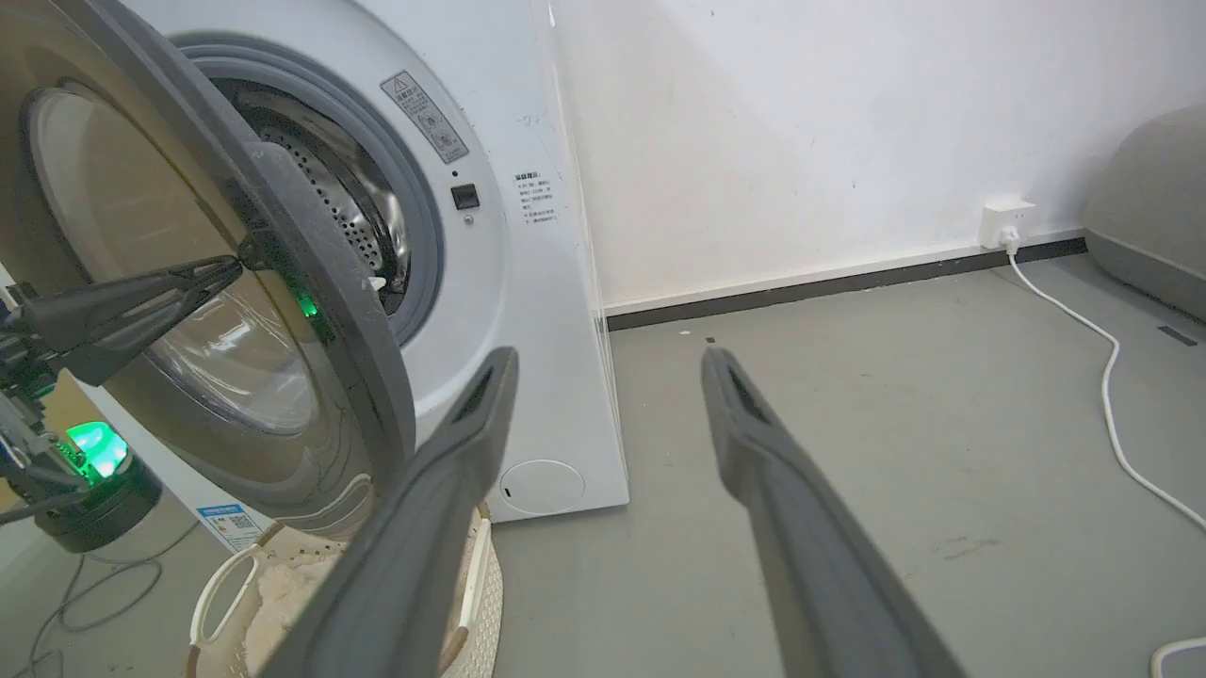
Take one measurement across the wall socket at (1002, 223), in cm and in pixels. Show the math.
Real size ≈ 11.1 cm
Endpoints: (980, 223), (1031, 223)
Apparent size = 1031 − 980 = 51 px
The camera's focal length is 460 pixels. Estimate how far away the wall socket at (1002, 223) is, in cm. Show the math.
Depth = focal length × real size / apparent size = 460 × 11.1 / 51 = 100.1 cm
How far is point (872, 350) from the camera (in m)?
0.906
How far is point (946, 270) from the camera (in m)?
1.071
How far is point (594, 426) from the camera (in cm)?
58.1
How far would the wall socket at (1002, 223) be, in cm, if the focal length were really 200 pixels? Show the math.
Depth = focal length × real size / apparent size = 200 × 11.1 / 51 = 43.5 cm
